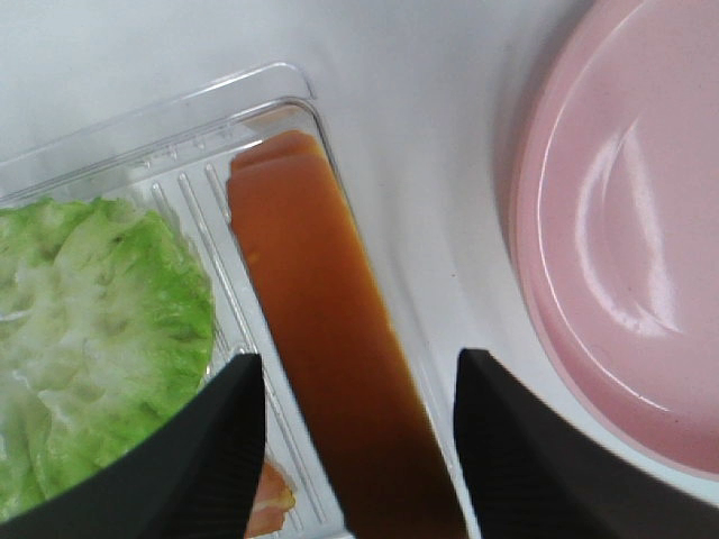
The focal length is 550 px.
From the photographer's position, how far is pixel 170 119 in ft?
0.69

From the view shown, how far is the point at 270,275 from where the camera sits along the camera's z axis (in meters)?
0.09

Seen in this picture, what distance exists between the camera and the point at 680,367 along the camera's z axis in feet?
0.74

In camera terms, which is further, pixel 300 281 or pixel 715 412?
pixel 715 412

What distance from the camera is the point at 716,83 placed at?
0.675 feet

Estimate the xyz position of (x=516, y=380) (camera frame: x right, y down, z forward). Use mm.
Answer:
(29, 25, 102)

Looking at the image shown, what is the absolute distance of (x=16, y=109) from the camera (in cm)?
20.8

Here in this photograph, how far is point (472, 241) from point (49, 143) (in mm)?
166

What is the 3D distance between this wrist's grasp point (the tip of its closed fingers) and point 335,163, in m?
0.11

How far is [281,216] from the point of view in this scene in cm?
8.9

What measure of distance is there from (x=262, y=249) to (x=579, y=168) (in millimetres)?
160

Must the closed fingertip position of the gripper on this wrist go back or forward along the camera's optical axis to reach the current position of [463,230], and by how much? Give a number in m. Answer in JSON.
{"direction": "forward", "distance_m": 0.099}

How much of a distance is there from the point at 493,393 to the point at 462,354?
2.0 centimetres

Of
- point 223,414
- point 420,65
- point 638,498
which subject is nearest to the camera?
point 638,498

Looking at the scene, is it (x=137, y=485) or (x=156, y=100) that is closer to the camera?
(x=137, y=485)

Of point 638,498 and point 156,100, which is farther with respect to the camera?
point 156,100

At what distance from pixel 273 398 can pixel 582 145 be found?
15.8cm

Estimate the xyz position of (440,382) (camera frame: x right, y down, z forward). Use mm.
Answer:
(35, 58, 233)

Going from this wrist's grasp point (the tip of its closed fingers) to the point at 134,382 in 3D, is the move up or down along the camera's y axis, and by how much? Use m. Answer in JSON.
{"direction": "down", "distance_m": 0.022}

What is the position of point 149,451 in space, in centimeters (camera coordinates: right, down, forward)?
(-3.0, 3.0, 8.0)

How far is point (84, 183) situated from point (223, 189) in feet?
0.17

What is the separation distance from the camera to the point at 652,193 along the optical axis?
0.21 meters

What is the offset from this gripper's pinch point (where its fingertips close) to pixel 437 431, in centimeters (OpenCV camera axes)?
(3.4, 4.8, 11.7)

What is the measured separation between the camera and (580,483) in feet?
0.23

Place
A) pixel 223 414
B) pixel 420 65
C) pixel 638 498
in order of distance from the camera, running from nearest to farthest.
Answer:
pixel 638 498, pixel 223 414, pixel 420 65

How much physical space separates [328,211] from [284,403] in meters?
0.16

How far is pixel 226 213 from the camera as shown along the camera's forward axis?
217mm
